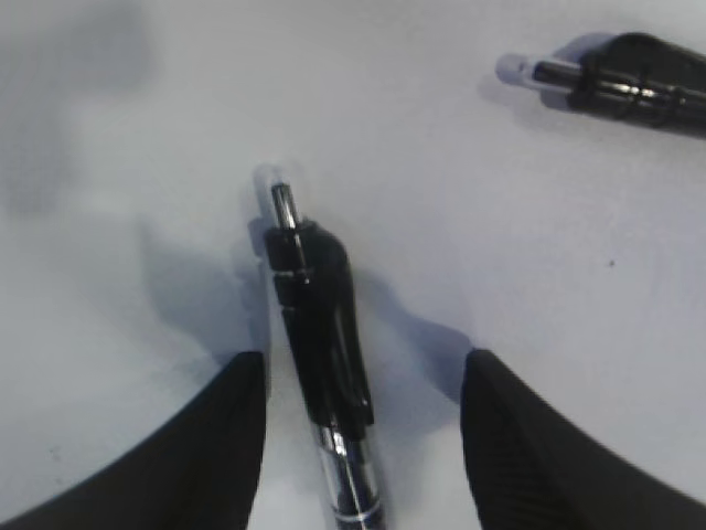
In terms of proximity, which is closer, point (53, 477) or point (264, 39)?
point (264, 39)

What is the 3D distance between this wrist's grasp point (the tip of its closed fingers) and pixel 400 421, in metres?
0.015

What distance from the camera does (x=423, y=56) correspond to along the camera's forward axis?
10.7 cm

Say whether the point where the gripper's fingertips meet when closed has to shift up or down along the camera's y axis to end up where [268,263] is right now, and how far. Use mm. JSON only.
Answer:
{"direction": "up", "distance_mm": 28}

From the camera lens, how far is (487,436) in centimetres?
10.0

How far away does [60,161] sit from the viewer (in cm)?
10.9

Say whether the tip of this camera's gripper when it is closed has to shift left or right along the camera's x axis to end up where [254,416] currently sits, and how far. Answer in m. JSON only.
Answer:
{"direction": "left", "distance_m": 0.022}

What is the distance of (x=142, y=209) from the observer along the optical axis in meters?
0.112

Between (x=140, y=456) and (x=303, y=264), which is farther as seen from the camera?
(x=303, y=264)

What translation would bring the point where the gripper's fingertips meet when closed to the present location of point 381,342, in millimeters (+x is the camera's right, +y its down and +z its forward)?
(4, -10, 2)

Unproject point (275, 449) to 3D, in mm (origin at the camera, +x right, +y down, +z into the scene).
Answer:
(-19, 48, 128)

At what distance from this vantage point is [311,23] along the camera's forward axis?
0.343ft

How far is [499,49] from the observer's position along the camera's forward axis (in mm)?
107

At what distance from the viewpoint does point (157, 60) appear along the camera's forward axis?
10.5 centimetres

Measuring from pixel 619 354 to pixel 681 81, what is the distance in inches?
2.38

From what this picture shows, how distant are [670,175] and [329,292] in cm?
7.6

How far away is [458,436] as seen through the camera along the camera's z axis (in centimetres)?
13.0

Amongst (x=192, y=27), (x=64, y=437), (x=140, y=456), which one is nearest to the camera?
(x=140, y=456)

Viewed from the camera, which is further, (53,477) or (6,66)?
(53,477)

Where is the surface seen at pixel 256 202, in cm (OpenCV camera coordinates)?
(-2.0, -0.9, 11.3)

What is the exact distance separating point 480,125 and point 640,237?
1.71 inches

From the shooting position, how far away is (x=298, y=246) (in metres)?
0.107

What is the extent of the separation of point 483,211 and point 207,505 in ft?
0.248

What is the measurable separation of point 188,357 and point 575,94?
9.7 cm

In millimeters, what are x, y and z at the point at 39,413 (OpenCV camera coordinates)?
(-71, 38, 123)

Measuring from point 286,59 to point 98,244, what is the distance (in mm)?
54

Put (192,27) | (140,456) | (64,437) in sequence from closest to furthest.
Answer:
1. (140,456)
2. (192,27)
3. (64,437)
